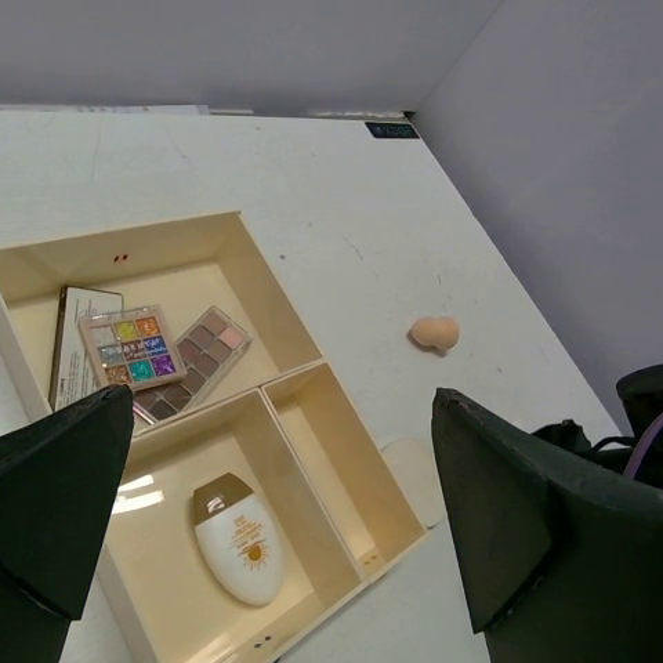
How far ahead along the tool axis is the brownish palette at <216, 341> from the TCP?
I'd say 23.3cm.
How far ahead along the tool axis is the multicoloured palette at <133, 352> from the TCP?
I'd say 19.0cm.
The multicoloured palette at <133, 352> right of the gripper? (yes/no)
no
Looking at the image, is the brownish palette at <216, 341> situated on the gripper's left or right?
Should be left.
